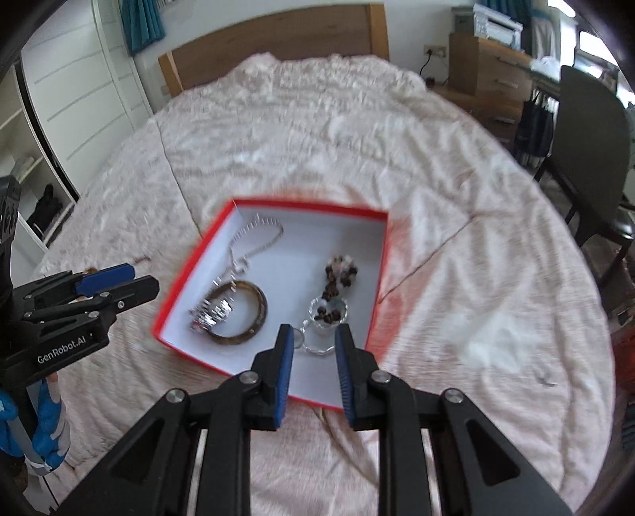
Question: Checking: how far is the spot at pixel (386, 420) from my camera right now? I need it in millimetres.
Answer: Around 59 mm.

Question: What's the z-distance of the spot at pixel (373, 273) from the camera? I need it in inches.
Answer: Around 9.8 in.

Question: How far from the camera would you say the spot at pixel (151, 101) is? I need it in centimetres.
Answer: Around 130.9 cm.

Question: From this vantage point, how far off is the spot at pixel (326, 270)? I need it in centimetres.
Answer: Around 25.9 cm.

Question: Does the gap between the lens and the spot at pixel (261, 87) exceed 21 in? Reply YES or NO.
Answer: YES.

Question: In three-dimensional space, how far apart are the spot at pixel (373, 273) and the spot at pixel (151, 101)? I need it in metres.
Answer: Around 2.222 m.

